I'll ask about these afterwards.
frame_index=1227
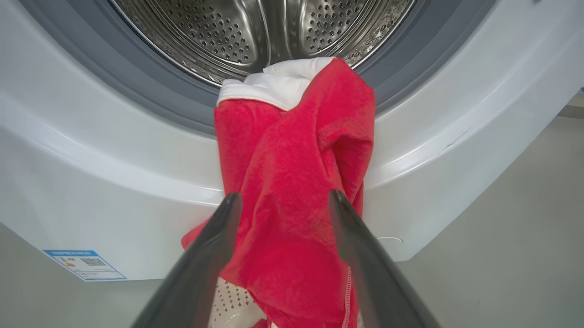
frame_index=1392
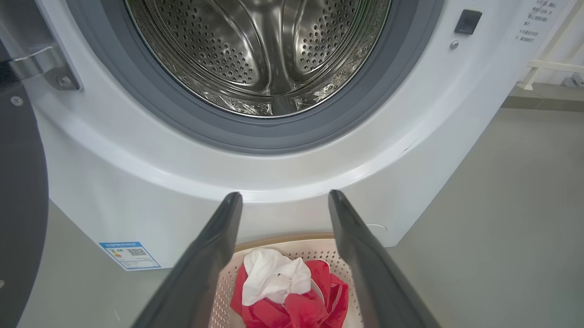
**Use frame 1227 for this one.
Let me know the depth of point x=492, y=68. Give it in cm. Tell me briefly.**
The range from the camera to point x=492, y=68 is 17.1 centimeters.

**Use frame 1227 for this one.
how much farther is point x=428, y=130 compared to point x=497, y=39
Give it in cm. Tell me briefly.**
Along the optical axis, point x=428, y=130 is offset behind point x=497, y=39 by 5.0 centimeters.

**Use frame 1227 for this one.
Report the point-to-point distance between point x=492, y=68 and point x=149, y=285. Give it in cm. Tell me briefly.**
As the crow flies, point x=492, y=68 to point x=149, y=285 is 53.3 centimeters.

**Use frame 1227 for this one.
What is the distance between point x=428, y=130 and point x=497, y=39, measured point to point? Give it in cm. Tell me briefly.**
The distance from point x=428, y=130 to point x=497, y=39 is 8.5 centimeters.

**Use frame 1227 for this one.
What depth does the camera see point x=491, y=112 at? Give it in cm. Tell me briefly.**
The camera is separated from point x=491, y=112 by 19.1 centimeters.

